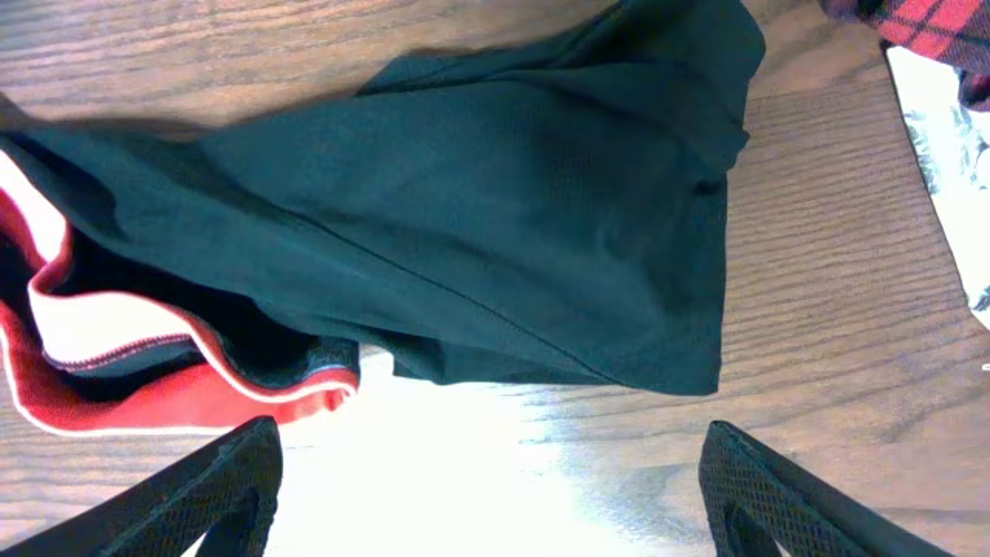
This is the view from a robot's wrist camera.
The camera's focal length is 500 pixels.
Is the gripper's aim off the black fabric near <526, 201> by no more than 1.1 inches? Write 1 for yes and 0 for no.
1

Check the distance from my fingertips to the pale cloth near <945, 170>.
10.5 inches

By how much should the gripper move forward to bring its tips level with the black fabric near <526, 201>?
5.9 inches

